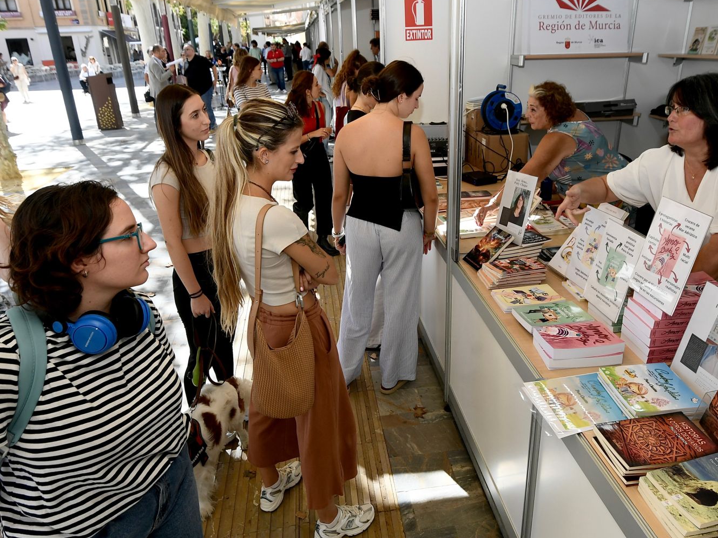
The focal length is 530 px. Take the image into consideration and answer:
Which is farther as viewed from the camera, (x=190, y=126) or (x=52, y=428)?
(x=190, y=126)

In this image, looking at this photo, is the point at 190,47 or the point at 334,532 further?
the point at 190,47

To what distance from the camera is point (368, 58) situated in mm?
10027

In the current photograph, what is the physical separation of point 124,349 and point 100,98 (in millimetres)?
11465

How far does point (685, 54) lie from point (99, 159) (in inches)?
325

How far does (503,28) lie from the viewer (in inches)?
187

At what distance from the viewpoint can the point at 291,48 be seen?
1952 centimetres

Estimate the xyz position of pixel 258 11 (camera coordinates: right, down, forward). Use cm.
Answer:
(-361, -919, 1858)

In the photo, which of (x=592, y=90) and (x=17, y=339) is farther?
(x=592, y=90)

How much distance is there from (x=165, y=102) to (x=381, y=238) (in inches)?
46.6

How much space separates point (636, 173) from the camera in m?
2.23

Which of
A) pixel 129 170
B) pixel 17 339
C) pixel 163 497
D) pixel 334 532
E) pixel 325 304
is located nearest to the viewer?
pixel 17 339

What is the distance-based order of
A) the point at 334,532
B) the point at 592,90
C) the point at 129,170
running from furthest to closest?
the point at 129,170
the point at 592,90
the point at 334,532

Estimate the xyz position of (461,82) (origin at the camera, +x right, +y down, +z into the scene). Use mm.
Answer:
(435, -800, 2299)

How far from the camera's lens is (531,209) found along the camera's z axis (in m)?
2.38

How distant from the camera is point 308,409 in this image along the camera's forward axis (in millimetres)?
1834

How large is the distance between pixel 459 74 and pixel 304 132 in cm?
261

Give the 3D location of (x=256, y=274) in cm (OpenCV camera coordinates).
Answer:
(-33, 2, 169)

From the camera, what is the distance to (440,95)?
5.47 m

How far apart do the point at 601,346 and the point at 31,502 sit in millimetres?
1526

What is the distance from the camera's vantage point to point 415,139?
252cm

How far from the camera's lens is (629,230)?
5.79ft

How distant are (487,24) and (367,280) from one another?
3105 millimetres
